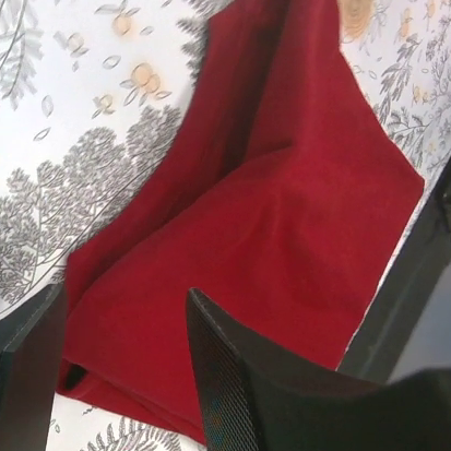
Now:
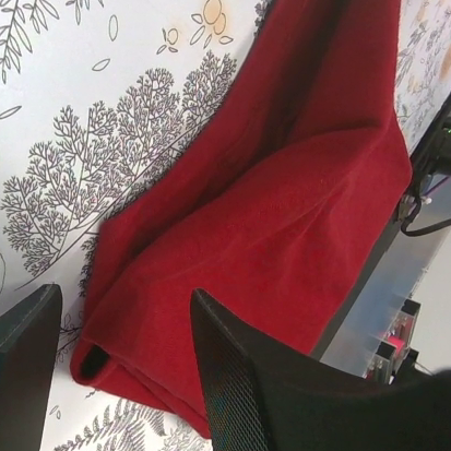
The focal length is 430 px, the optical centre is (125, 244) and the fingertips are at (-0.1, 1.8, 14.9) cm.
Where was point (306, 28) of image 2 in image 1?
[245, 70]
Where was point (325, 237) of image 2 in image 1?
[309, 253]
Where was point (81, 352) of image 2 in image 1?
[63, 367]
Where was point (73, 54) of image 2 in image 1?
[15, 130]
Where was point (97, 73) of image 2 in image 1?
[39, 141]
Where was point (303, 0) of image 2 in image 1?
[234, 49]
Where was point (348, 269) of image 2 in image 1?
[354, 281]
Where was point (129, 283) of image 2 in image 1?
[101, 302]
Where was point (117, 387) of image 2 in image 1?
[107, 402]
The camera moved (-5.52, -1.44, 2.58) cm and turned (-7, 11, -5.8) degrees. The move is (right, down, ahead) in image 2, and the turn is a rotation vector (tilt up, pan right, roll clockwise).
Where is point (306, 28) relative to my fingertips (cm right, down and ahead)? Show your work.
Match in image 1: (245, 70)
Lens distortion: small
With the camera's turn undone = (245, 70) rotated by (7, -11, 5.8) degrees = (184, 23)
Disparity in x = 184 - 306 = -122 px
Pixels from centre = 184 - 125 = 59 px
Depth = (focal length · move right - pixels from centre · move ahead) / disparity = (430 · (-5.52) - 59 · 2.58) / (-122) = (-2373.6 - 152.22) / (-122) = -2525.82 / (-122) = 20.7 cm
Right of the camera = (x - centre x) · depth / focal length = (306 - 125) · 20.7 / 430 = 8.7 cm
Down from the camera = (y - centre y) · depth / focal length = (28 - 244) · 20.7 / 430 = -10.4 cm
From the fingertips = (right, down, depth) - fingertips = (8.7, -10.4, 20.7) - (-0.1, 1.8, 14.9) = (8.8, -12.2, 5.8) cm
Between the fingers? no
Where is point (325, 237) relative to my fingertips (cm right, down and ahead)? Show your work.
Match in image 1: (309, 253)
Lens distortion: small
With the camera's turn undone = (309, 253) rotated by (7, -11, 5.8) degrees = (219, 215)
Disparity in x = 219 - 325 = -106 px
Pixels from centre = 219 - 125 = 94 px
Depth = (focal length · move right - pixels from centre · move ahead) / disparity = (430 · (-5.52) - 94 · 2.58) / (-106) = (-2373.6 - 242.52) / (-106) = -2616.12 / (-106) = 24.7 cm
Right of the camera ≈ 11.6 cm
Down from the camera ≈ -0.4 cm
From the fingertips = (right, down, depth) - fingertips = (11.6, -0.4, 24.7) - (-0.1, 1.8, 14.9) = (11.7, -2.2, 9.8) cm
Between the fingers? no
